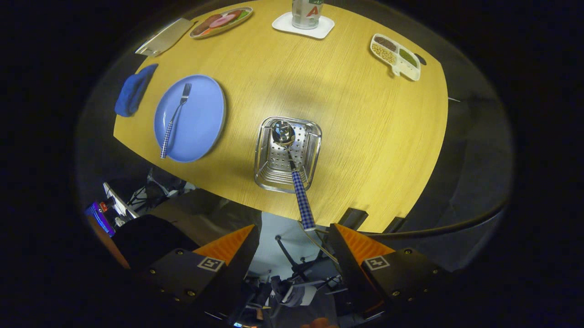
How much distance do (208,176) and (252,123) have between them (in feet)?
0.56

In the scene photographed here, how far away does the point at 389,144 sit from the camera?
0.27 metres

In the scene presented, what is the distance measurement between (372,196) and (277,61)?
0.39 m

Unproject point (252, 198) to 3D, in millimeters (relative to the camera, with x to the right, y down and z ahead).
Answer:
(-95, 71, 313)

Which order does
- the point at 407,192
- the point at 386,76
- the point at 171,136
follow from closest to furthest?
the point at 386,76 < the point at 171,136 < the point at 407,192

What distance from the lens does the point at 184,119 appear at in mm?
244

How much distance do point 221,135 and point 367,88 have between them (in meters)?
0.32

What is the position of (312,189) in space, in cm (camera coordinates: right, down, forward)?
(3.5, 4.6, 30.4)

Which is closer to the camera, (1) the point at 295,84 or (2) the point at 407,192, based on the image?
(1) the point at 295,84

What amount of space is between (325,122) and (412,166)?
24.7 centimetres

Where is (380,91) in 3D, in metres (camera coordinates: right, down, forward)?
(0.176, -0.186, 0.233)

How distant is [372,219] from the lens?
1.085 feet

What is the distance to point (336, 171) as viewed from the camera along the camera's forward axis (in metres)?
0.29

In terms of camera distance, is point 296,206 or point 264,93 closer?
point 264,93

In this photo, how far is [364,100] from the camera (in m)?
0.24

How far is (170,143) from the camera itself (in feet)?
0.84

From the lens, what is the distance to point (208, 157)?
28.4 centimetres

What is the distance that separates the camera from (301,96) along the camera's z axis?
9.67 inches

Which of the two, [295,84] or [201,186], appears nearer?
[295,84]

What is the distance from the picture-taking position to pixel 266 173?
0.907 feet

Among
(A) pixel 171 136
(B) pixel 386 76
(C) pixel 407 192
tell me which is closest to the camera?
(B) pixel 386 76

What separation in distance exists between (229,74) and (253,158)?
0.707ft

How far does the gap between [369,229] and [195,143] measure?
1.613 feet
